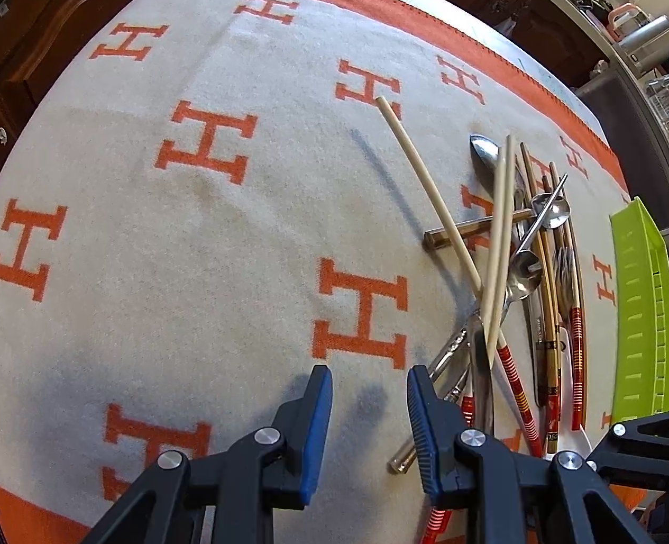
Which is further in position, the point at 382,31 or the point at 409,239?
the point at 382,31

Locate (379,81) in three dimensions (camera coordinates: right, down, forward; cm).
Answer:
(2.8, -13.2, 19.6)

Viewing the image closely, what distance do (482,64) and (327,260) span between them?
0.287 metres

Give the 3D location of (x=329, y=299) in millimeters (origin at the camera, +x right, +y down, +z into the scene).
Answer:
(-2, 12, 143)

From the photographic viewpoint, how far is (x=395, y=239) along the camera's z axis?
0.163m

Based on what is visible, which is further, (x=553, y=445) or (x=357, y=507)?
(x=553, y=445)

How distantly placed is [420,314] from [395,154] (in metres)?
0.093

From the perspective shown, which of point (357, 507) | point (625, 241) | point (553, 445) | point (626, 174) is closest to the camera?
point (357, 507)

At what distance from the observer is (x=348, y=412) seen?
0.132 m

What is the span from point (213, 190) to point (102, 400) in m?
0.103

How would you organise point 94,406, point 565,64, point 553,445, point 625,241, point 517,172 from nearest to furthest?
point 94,406 → point 553,445 → point 517,172 → point 625,241 → point 565,64

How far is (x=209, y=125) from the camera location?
0.147 m

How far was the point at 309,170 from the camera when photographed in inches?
6.22

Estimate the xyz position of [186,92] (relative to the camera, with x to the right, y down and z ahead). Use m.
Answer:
(-0.084, -0.100, 0.148)

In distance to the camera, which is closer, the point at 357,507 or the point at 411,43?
the point at 357,507

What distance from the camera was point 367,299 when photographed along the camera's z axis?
0.149 metres

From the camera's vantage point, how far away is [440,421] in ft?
0.270

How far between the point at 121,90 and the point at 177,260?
114mm

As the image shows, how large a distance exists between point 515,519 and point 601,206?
0.383 m

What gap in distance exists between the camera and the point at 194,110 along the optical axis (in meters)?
0.146

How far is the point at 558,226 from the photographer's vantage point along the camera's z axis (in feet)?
0.669

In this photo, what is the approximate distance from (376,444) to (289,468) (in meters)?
0.075

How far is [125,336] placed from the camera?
11.1 cm
